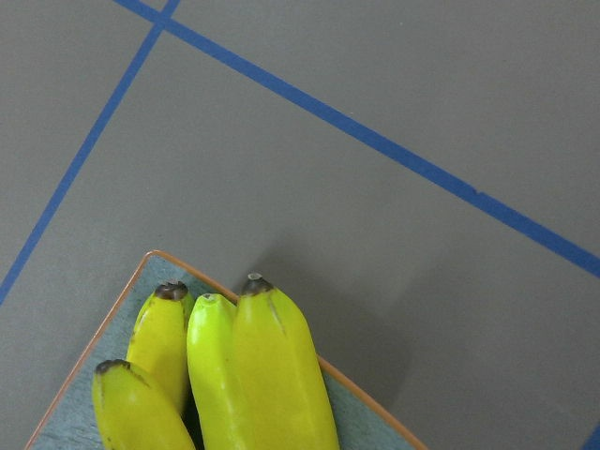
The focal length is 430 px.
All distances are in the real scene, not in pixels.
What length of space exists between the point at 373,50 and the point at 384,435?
23.9cm

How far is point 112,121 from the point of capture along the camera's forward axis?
1.146 ft

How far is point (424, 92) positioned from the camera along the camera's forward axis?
286 mm

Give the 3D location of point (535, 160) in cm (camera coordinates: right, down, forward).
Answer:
(14.4, -4.0, 26.5)

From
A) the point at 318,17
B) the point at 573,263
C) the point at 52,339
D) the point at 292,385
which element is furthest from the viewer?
the point at 52,339

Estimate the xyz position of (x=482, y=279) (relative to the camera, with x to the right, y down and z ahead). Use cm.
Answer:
(11.2, 3.3, 26.8)

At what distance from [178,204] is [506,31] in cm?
25.2

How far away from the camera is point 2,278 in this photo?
0.366m

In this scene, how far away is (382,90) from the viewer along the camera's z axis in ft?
0.962

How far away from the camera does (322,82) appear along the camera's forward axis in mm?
305

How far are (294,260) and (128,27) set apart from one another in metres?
0.235

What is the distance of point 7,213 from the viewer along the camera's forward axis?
0.370 meters

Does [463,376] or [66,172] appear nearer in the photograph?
[463,376]

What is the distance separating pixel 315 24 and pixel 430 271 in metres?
0.190

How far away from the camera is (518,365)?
0.259 metres

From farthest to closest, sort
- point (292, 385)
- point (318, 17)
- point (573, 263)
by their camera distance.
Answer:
1. point (318, 17)
2. point (573, 263)
3. point (292, 385)

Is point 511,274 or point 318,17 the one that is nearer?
point 511,274

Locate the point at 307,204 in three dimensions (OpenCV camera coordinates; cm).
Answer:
(0.5, -1.5, 30.1)

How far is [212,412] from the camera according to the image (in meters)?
0.207

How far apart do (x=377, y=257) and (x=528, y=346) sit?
0.338ft

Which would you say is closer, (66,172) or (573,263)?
(573,263)

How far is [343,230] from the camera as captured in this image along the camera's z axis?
0.293 m

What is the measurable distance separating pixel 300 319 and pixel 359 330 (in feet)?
0.282
